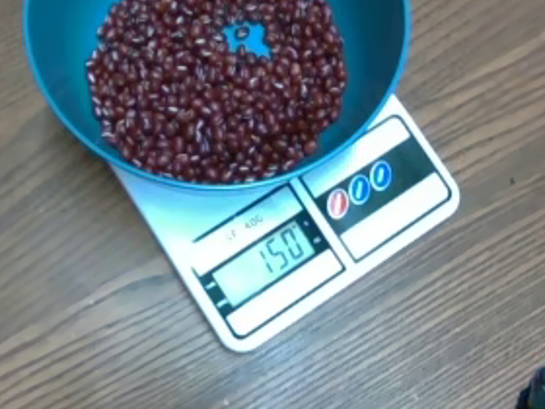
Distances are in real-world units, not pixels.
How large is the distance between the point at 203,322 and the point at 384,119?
0.485ft

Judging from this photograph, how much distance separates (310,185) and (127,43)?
0.122 meters

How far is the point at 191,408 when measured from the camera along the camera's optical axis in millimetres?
324

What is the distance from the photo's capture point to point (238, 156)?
0.308 metres

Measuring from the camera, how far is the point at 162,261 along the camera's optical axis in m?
0.343

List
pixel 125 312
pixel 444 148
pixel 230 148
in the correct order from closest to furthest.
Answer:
pixel 230 148
pixel 125 312
pixel 444 148

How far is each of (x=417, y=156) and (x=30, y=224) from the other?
217mm

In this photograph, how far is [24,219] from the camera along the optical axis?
34.2 cm

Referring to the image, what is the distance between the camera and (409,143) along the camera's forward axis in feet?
1.159

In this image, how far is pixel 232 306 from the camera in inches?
12.78

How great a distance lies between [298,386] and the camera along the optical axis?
332 millimetres

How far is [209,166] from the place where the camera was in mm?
305

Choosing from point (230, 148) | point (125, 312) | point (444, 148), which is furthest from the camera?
point (444, 148)

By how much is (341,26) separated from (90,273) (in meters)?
0.188

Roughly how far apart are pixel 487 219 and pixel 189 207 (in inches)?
6.62

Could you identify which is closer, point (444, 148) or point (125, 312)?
point (125, 312)

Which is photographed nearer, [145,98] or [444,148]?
[145,98]

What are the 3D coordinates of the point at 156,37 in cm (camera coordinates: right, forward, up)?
(-6.1, 32.3, 8.7)

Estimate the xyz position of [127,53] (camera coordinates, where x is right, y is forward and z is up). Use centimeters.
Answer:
(-7.5, 32.1, 7.8)

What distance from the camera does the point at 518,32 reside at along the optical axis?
401 millimetres

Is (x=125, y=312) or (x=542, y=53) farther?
(x=542, y=53)

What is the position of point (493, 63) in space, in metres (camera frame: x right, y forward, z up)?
(0.134, 0.394, 0.086)

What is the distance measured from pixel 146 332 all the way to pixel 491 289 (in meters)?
0.188
